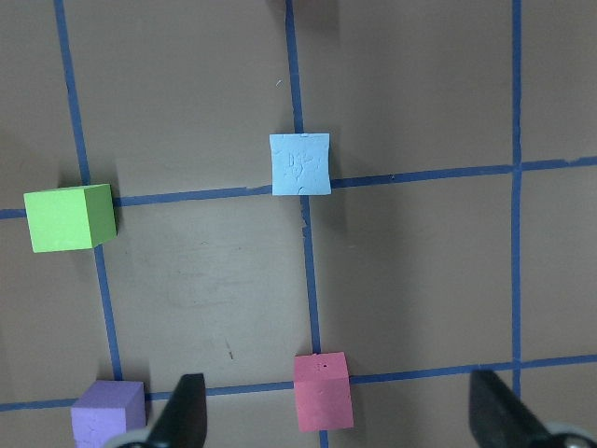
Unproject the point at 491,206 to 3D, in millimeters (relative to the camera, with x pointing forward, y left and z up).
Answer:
(502, -213, 18)

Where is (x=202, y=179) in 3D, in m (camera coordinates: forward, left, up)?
(0.494, 0.117, 0.049)

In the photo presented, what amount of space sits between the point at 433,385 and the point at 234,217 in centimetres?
32.7

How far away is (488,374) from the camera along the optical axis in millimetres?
128

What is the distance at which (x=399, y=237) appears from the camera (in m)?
0.51

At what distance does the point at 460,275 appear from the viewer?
0.52 m

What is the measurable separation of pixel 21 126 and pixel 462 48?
48.5 centimetres

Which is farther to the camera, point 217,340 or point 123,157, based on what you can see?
point 217,340

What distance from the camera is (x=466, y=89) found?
474mm

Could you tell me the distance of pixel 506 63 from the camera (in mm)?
467

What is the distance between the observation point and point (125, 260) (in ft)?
1.68

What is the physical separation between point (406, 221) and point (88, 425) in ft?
1.40

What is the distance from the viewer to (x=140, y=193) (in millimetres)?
496

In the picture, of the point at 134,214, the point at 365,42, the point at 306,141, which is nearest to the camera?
the point at 306,141

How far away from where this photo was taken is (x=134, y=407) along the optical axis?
0.51m

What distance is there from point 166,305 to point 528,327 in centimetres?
44.2

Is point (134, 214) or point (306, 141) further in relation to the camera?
point (134, 214)

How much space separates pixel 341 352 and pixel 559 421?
0.990 feet

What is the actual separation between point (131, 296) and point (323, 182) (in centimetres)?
27.5

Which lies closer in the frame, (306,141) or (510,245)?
(306,141)

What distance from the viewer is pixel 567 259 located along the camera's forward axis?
0.52 meters

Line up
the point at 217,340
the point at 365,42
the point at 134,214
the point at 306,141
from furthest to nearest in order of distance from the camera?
the point at 217,340 → the point at 134,214 → the point at 365,42 → the point at 306,141

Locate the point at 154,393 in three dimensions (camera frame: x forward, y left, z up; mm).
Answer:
(546, 190, -214)
